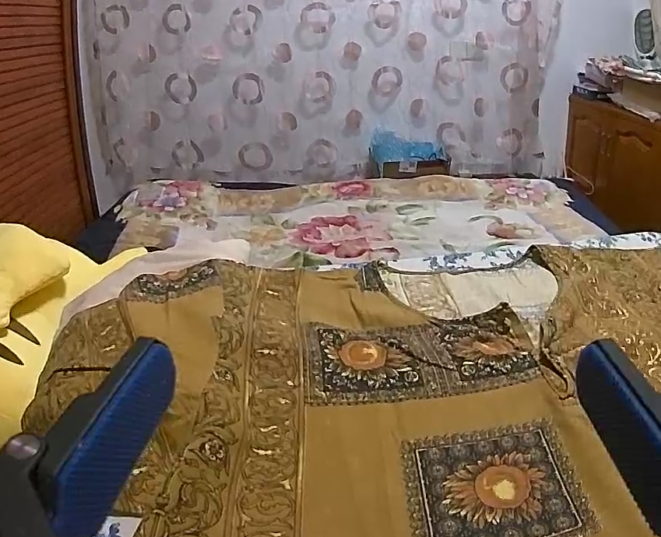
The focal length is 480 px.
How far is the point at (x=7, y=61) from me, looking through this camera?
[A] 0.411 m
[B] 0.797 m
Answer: B
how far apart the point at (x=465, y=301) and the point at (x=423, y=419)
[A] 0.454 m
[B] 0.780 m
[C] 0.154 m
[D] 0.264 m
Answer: C
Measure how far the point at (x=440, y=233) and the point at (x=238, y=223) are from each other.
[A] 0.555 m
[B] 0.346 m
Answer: A
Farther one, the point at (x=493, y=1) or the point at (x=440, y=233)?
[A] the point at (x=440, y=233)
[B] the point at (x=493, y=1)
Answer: B
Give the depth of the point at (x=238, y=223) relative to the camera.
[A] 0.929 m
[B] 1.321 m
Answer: B
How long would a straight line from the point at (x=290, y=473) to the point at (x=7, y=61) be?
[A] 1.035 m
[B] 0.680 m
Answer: A
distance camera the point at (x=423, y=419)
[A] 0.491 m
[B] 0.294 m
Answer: B
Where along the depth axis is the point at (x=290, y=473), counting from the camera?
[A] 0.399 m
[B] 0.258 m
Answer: B
